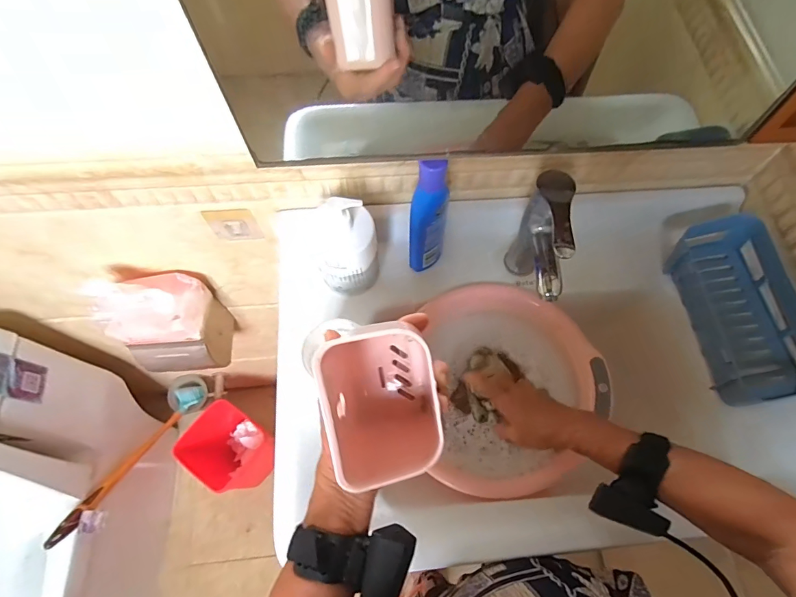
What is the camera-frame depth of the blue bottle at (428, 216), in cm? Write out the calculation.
Edge pixels: (434, 159), (421, 271)
Physical size across the view ≈ 14.7 cm
Size in pixels = √((434 - 421)² + (271 - 159)²) = 113 px
Focal length ≈ 410 px
Distance from the camera = focal length · physical size / size in pixels = 410 · 14.7 / 113 = 53.3 cm
